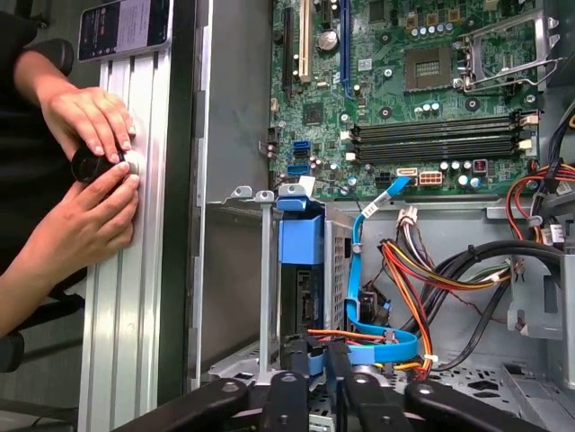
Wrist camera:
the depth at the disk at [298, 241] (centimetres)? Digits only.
21.3

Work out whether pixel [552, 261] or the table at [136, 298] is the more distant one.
table at [136, 298]

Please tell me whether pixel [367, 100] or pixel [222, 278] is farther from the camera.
pixel [367, 100]

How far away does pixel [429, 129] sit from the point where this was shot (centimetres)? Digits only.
32.0

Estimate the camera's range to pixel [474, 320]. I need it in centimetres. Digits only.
31.2

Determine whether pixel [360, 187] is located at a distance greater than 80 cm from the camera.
No.

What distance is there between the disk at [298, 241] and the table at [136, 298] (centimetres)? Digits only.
32.0

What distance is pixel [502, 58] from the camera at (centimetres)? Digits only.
30.6

